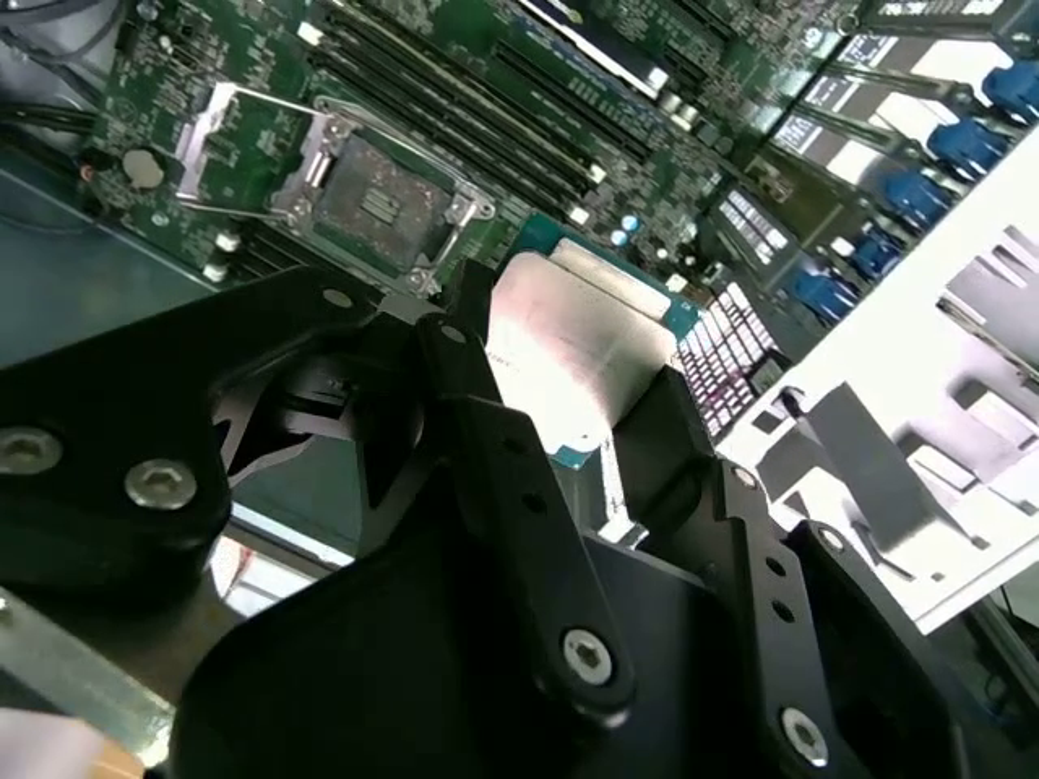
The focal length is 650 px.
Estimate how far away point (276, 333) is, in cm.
9.3
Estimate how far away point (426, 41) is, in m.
0.299
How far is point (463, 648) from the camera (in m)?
0.068
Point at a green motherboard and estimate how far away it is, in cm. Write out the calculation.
Position in the image: (380, 138)
Endpoints: (88, 147), (750, 147)
Size in the image = 750 − 88 = 662 px
True size ≈ 34.0 cm
Distance from the camera = focal length × true size / size in the image = 650 × 34.0 / 662 = 33.4 cm
